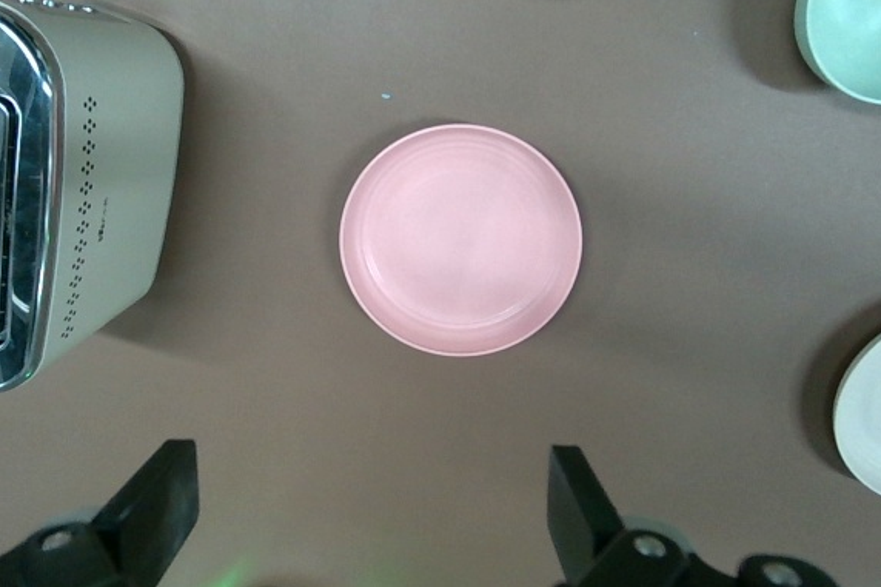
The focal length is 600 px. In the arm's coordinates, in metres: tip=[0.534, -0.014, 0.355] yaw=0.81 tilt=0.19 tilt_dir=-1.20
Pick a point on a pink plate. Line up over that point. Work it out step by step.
Pink plate: pixel (459, 236)
Spot straight below the gripper: (433, 216)
Offset right in the picture ~ 0.023 m
Offset up in the picture ~ -0.017 m
Picture right, in the arm's axes = (cos(yaw), sin(yaw)) = (cos(0.81), sin(0.81)) = (0.689, 0.724)
Picture up, in the arm's axes = (-sin(yaw), cos(yaw)) = (-0.724, 0.689)
Move = offset right * picture right + offset up * picture up = 0.023 * (0.689, 0.724) + (-0.017) * (-0.724, 0.689) = (0.028, 0.005) m
Goal = tip + move = (0.534, -0.014) + (0.028, 0.005) = (0.562, -0.009) m
Distance to move = sqrt(0.028**2 + 0.005**2) = 0.028 m
Lined up before moving (within 0.02 m)? 0.028 >= 0.02, so no
